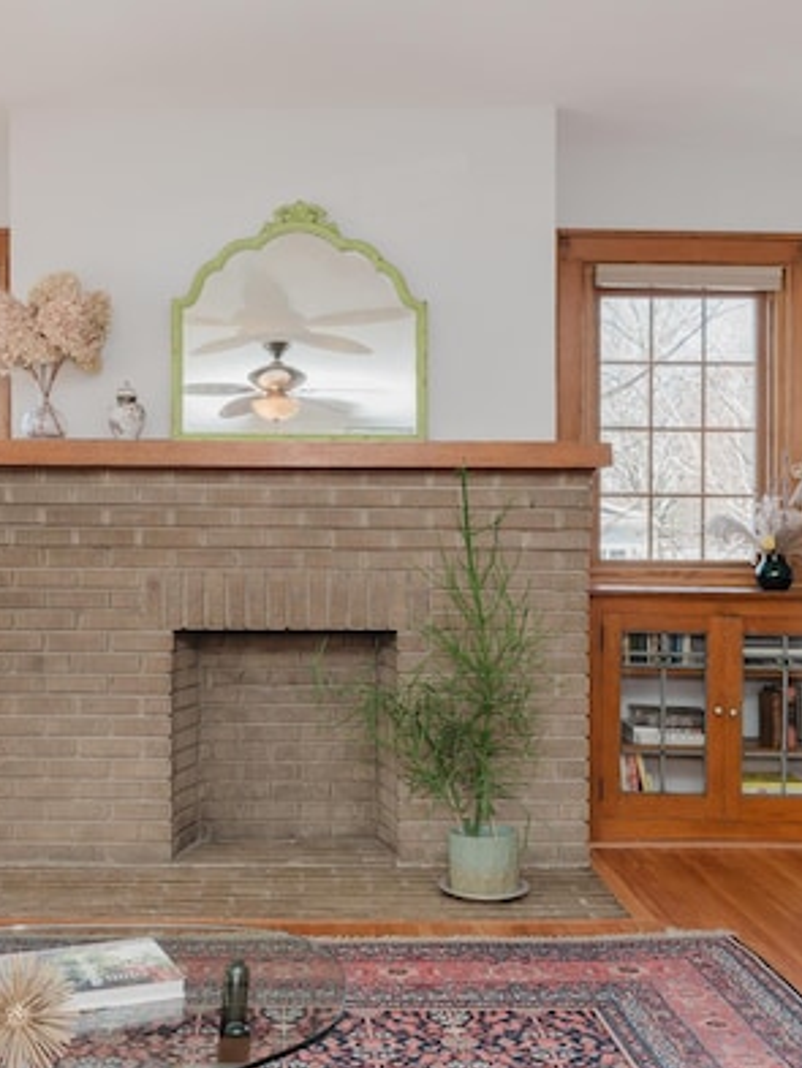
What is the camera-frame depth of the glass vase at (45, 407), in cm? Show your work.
Opposite edges: (44, 363), (44, 438)
Physical size parallel to the image plane ≈ 25.4 cm
Apparent size = 438 - 363 = 75 px
Focal length ≈ 1180 px
Depth = focal length * physical size / apparent size = 1180 * 25.4 / 75 = 399.6 cm
